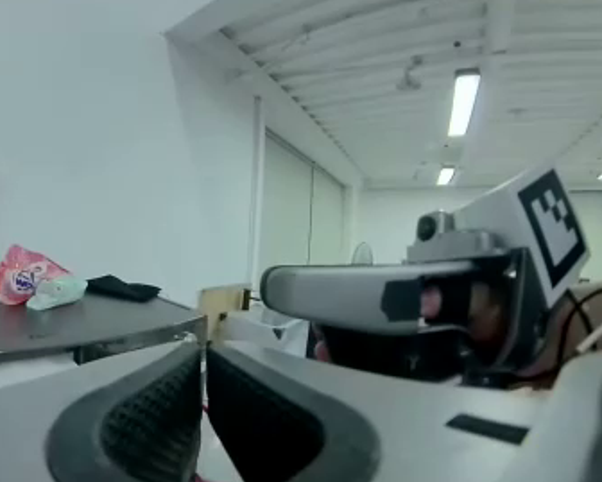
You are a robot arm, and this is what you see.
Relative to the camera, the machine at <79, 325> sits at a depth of 18.4 in.
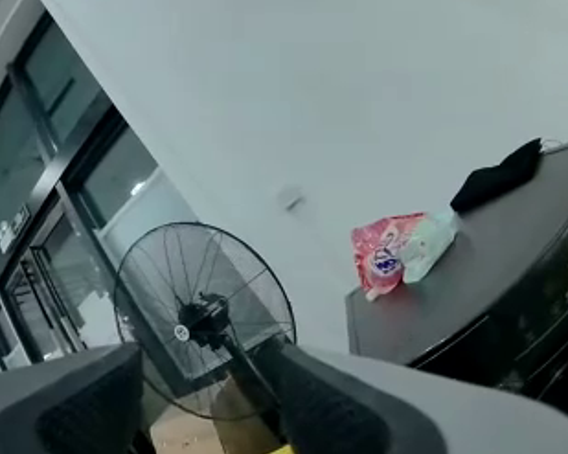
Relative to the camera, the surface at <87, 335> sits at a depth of 72.2 in.
